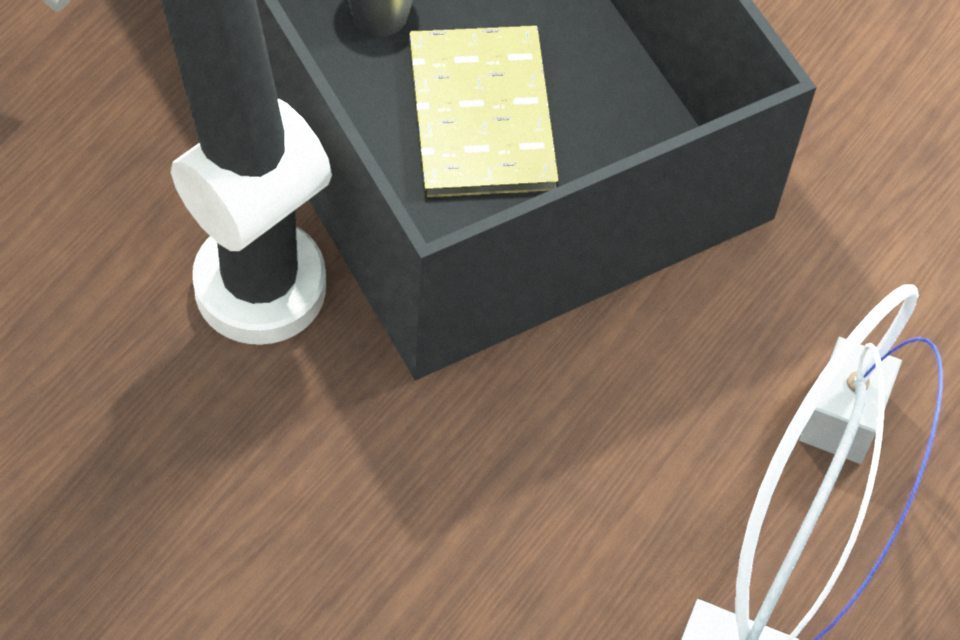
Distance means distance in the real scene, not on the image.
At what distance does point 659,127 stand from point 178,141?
481 millimetres

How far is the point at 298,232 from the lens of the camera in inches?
78.41

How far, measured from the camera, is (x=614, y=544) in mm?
1886

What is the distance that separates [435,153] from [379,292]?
188mm

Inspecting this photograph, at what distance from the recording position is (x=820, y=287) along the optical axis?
2.032 meters

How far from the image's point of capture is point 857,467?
1937 millimetres

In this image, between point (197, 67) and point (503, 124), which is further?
point (503, 124)

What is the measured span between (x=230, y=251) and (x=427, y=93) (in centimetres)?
32.1

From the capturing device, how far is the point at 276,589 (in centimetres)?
184.8

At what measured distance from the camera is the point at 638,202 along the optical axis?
6.193 ft

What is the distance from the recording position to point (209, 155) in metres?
1.770

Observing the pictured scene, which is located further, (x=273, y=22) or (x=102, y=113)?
(x=102, y=113)

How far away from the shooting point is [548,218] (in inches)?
71.85

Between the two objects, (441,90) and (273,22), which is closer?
(273,22)

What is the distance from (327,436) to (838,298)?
51.3 centimetres

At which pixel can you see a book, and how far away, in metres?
(482, 112), 2.090 metres

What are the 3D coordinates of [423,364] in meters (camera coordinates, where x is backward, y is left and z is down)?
(-1.939, 0.052, 0.041)

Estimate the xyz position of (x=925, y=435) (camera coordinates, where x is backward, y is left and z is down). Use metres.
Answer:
(-1.957, -0.416, 0.108)
